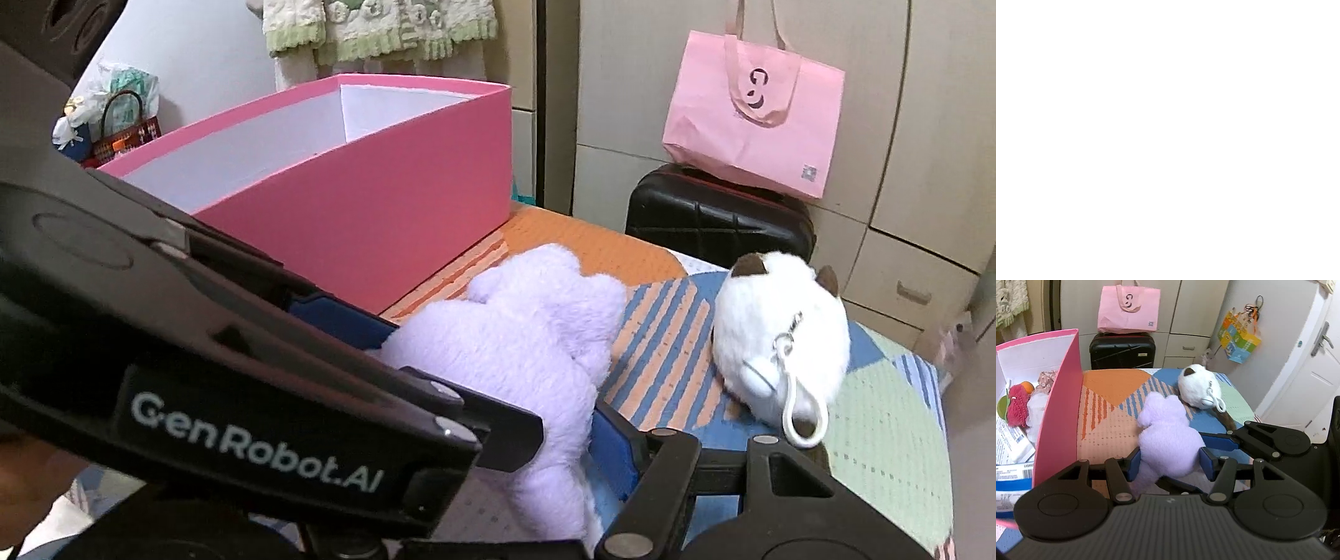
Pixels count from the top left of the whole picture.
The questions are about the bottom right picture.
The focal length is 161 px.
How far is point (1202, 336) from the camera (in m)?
1.077
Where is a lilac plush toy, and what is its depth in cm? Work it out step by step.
Pixel: (1168, 435)
Edge pixels: (1138, 442), (1199, 449)
Size in pixels = √((1199 - 1138)² + (449 - 442)²) = 61 px
Physical size ≈ 5.7 cm
Distance = focal length × physical size / size in pixels = 161 × 5.7 / 61 = 15.0 cm
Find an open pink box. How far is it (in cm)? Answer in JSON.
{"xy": [1060, 400], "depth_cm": 13.9}
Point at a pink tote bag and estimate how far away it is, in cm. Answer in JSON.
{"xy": [1128, 306], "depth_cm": 66.3}
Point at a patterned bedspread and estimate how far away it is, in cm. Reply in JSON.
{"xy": [1108, 431], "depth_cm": 22.5}
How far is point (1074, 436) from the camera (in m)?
0.189
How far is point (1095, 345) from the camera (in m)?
0.686
